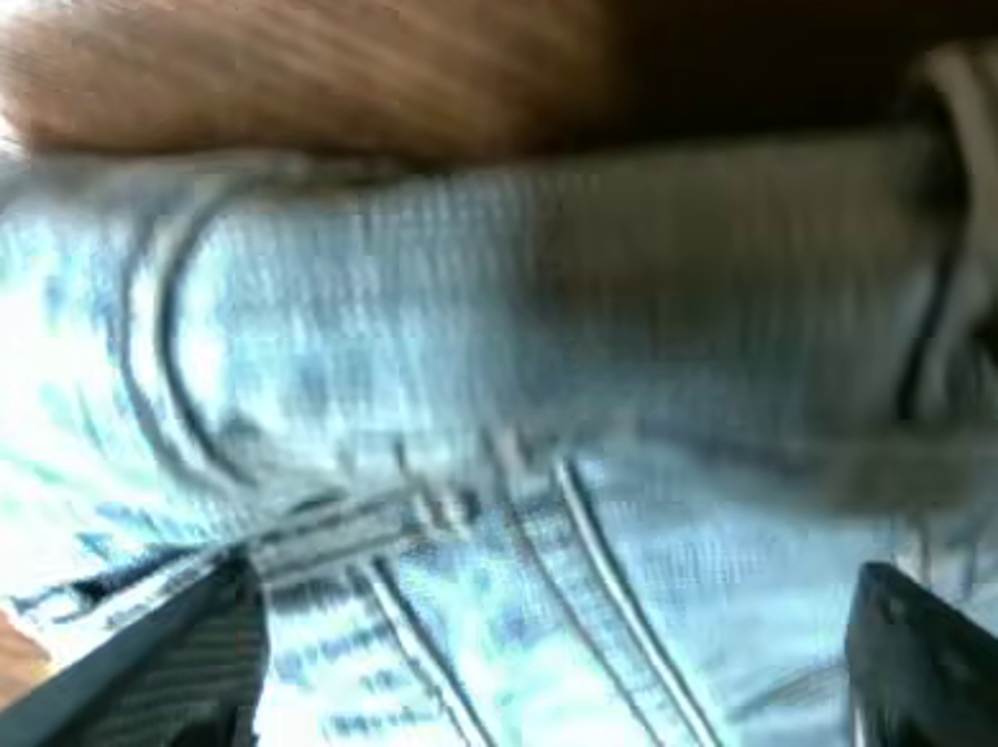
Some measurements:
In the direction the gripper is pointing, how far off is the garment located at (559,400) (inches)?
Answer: 0.2
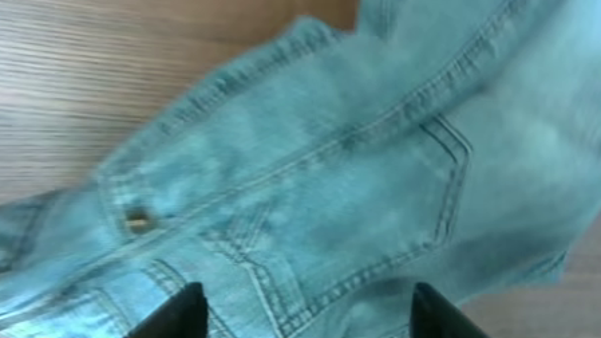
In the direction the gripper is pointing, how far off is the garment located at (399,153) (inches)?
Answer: 6.3
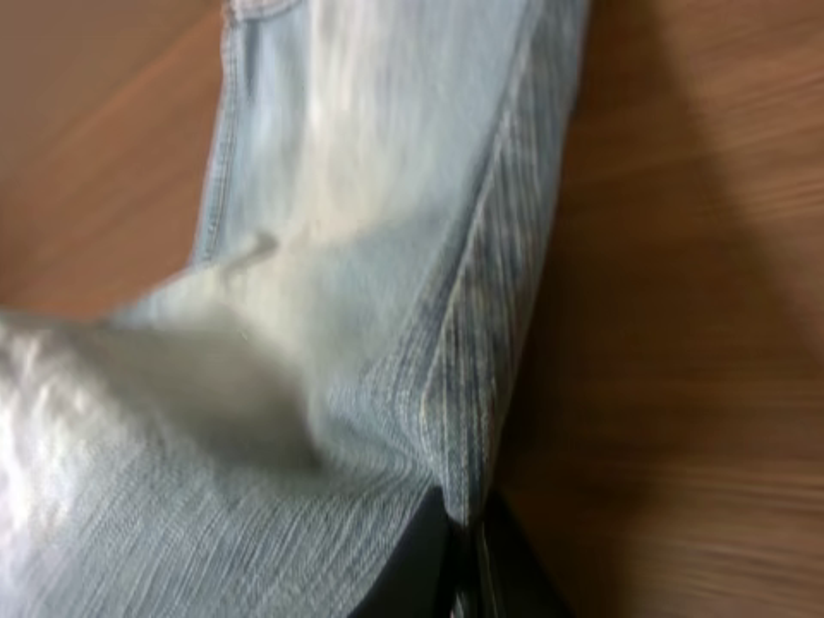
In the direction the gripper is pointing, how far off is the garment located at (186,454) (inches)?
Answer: 2.9
